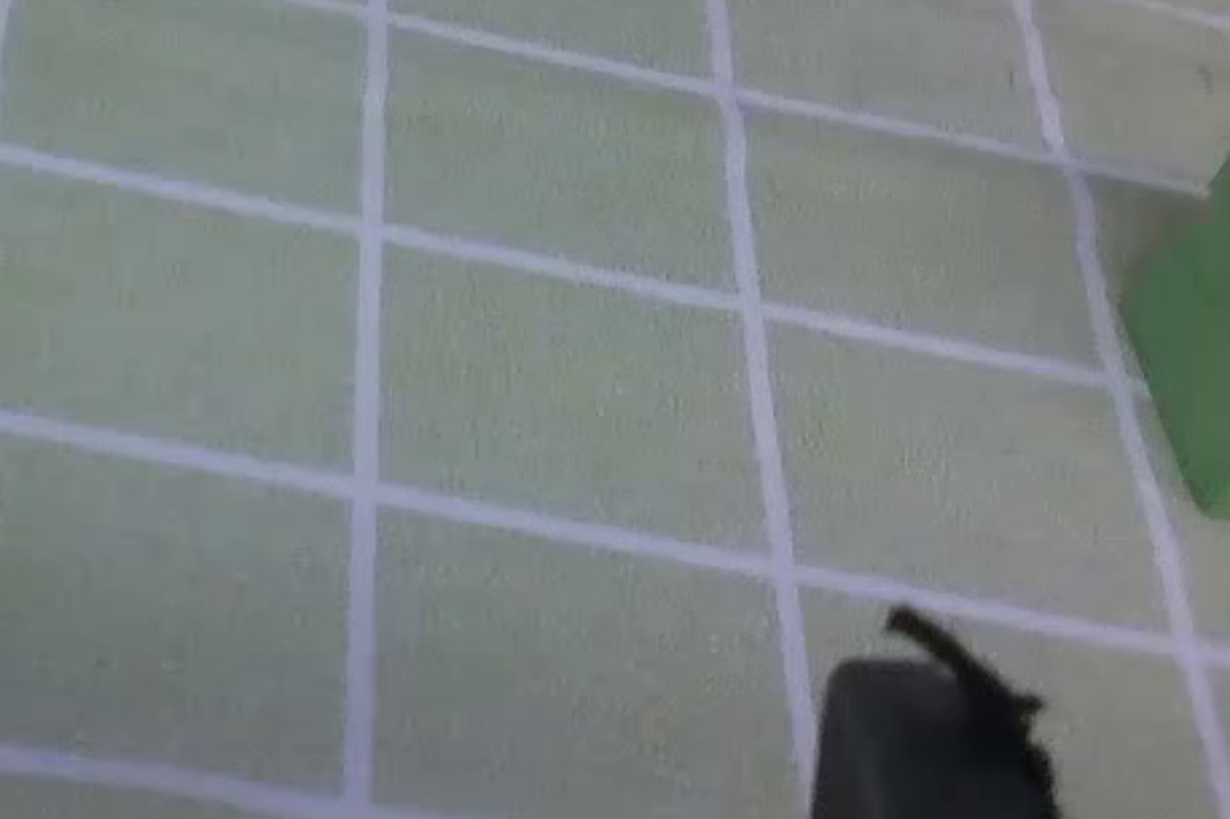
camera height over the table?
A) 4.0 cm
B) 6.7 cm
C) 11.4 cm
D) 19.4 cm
D

